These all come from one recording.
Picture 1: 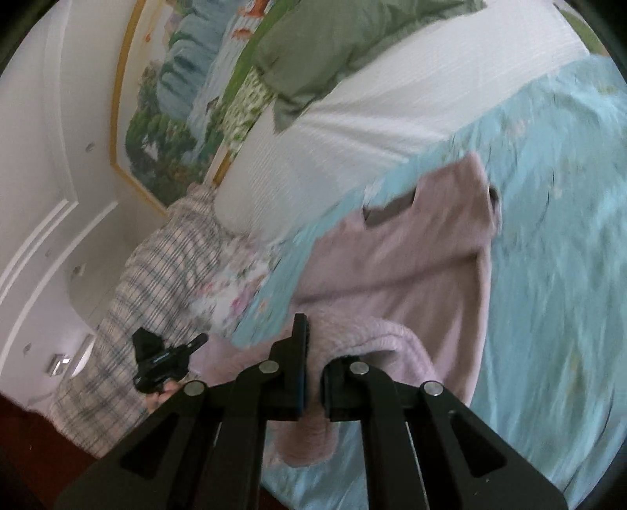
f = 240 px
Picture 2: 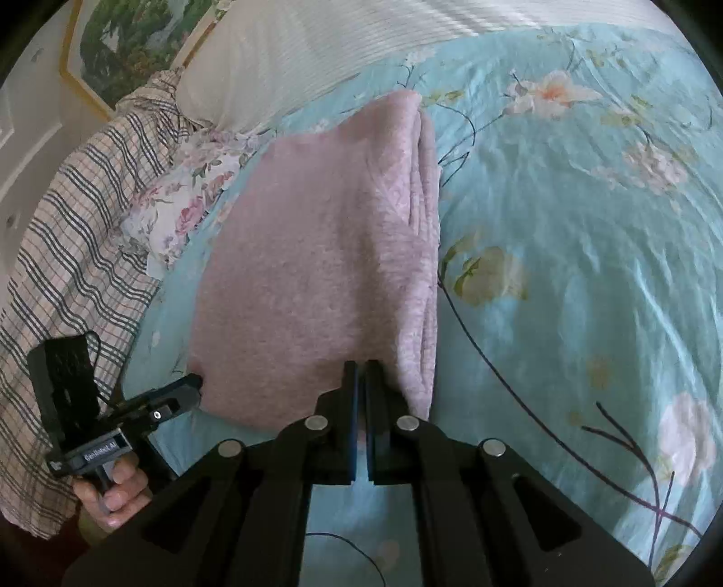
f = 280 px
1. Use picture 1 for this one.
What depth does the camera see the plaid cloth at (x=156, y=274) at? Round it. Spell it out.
seventy-six centimetres
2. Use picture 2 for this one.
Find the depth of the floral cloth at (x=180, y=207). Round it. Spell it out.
fifty-three centimetres
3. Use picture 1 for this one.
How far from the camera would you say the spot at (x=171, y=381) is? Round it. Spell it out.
twenty-nine centimetres
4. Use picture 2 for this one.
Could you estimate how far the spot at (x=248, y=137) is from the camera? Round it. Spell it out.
sixty centimetres
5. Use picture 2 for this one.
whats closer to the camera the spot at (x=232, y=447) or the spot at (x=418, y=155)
the spot at (x=232, y=447)
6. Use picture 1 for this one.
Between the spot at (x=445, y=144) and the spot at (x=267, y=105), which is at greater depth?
the spot at (x=267, y=105)
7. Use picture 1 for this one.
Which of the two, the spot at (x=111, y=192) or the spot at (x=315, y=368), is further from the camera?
the spot at (x=111, y=192)
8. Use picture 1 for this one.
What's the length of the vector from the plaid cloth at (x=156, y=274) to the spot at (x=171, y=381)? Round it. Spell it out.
sixty centimetres
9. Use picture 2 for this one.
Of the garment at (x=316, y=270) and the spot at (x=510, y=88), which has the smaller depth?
the garment at (x=316, y=270)
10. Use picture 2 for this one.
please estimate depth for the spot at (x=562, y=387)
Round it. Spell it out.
eight centimetres
